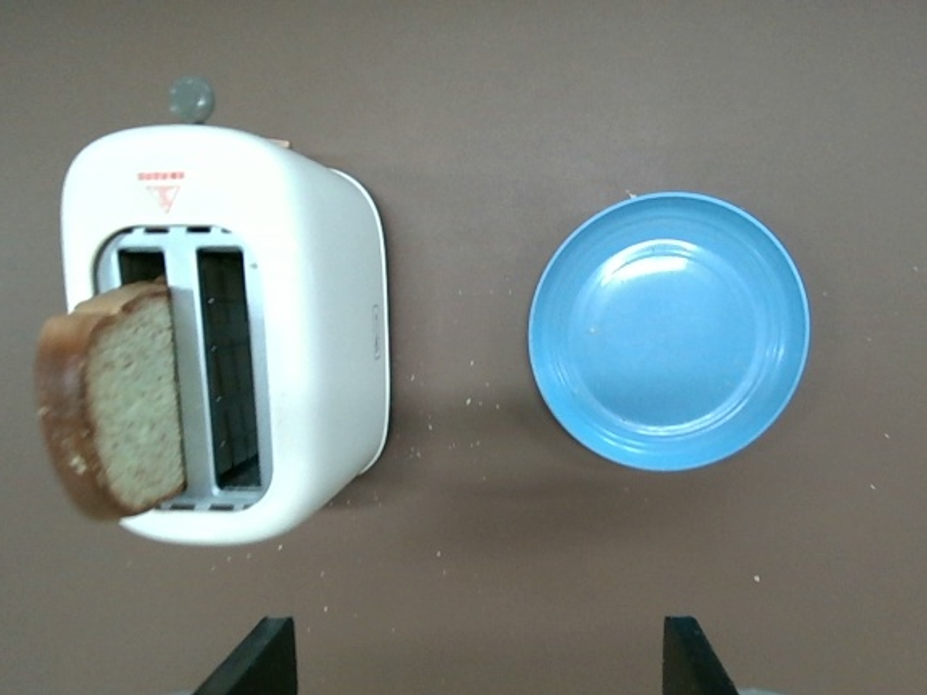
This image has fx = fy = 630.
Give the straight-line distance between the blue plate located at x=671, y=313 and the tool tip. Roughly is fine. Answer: I estimate 339 mm.
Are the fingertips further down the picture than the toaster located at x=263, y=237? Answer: Yes.
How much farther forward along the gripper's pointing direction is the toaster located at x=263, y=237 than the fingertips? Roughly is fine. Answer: That'd be 157 mm.
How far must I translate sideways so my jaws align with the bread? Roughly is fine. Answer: 170 mm to the left.
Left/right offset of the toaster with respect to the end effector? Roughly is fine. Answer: 118 mm to the left or so.
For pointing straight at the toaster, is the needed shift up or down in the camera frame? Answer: Up, toward the toaster.
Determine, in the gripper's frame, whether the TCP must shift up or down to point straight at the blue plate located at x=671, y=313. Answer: Move the gripper up.
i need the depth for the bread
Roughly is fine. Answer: 268 mm, roughly.
